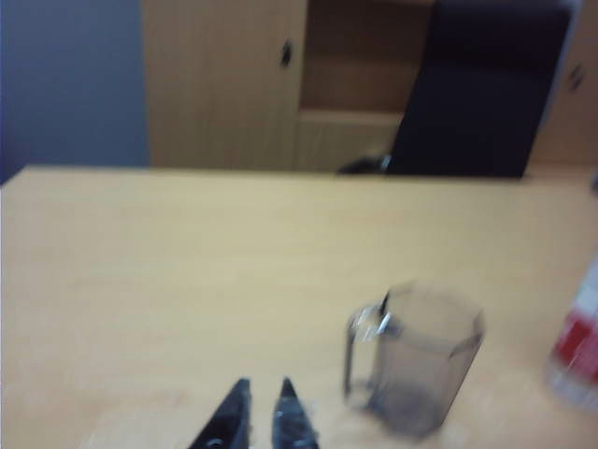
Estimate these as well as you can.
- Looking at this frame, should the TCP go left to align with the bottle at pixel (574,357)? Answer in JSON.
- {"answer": false}
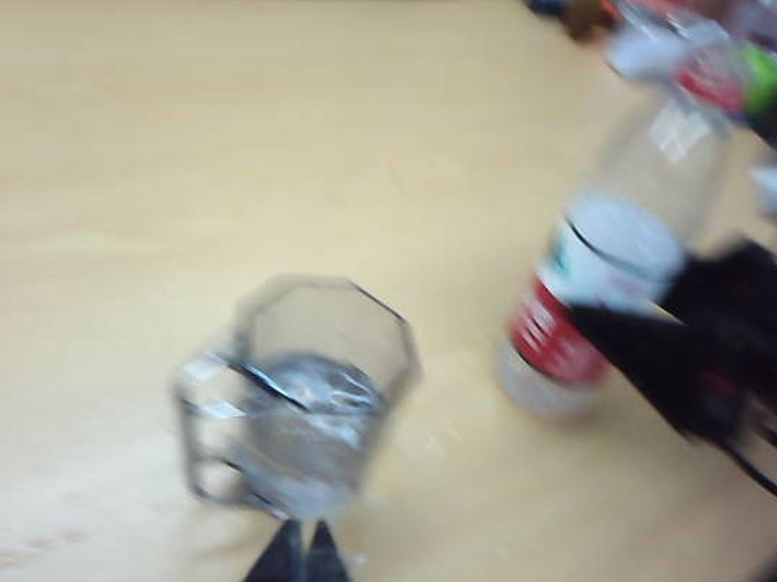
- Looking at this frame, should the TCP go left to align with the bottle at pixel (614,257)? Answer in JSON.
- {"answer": false}
